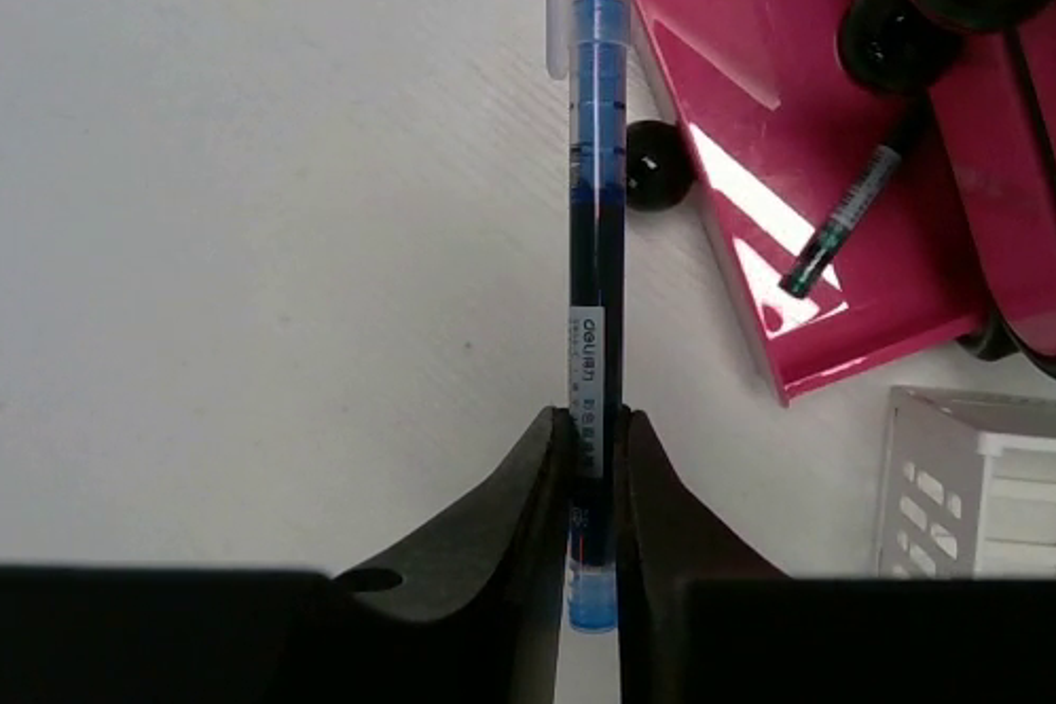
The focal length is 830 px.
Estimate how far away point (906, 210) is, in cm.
29.0
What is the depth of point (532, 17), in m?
0.304
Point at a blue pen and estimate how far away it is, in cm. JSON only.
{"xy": [572, 43], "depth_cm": 14.3}
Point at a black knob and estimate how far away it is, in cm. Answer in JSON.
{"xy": [661, 174], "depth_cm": 26.6}
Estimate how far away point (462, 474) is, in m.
0.318
